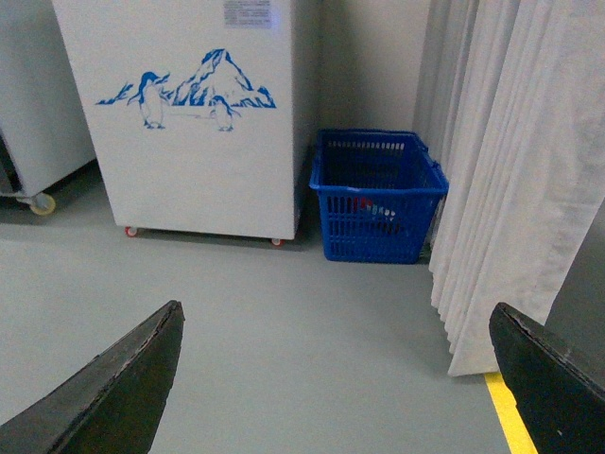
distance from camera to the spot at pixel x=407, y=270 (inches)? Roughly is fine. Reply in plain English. The depth is 39 inches.
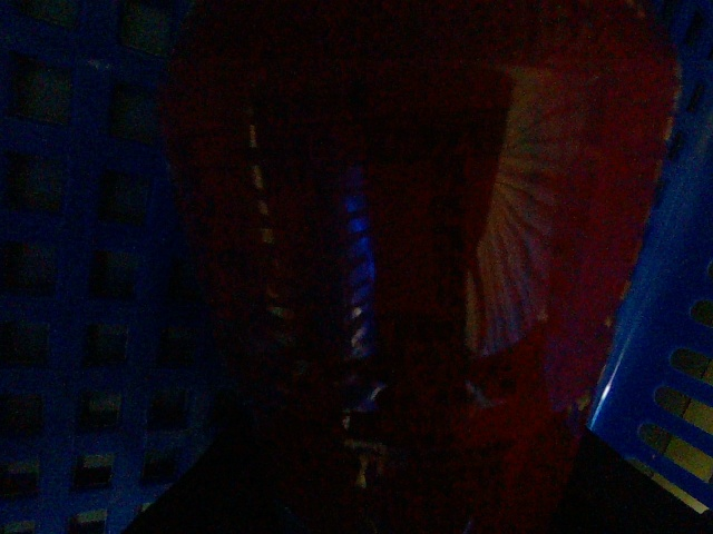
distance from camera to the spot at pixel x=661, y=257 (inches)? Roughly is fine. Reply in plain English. The depth is 5 inches.
